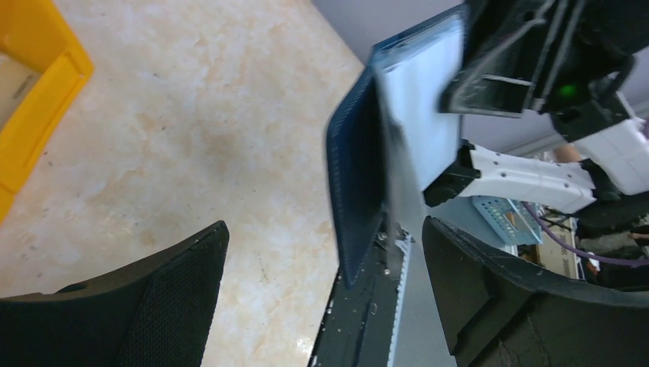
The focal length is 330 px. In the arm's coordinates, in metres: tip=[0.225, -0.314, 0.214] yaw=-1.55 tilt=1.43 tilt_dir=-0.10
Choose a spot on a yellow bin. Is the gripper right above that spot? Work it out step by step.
Yellow bin: pixel (46, 65)
Going straight down, the gripper lands at: (329, 226)
Offset right in the image ≈ -0.141 m
Offset up in the image ≈ 0.147 m
Image right, in the arm's axes = (cos(yaw), sin(yaw)) = (cos(-1.55), sin(-1.55)) = (0.021, -1.000)
Image up, in the arm's axes = (-sin(yaw), cos(yaw)) = (1.000, 0.021)
Move = offset right × image right + offset up × image up = -0.141 × (0.021, -1.000) + 0.147 × (1.000, 0.021) = (0.144, 0.144) m
Target = tip + move = (0.225, -0.314) + (0.144, 0.144) = (0.369, -0.170) m
Distance to move = √(0.144² + 0.144²) = 0.204 m
Lined up (within 0.02 m)? 0.204 ≥ 0.02, so no
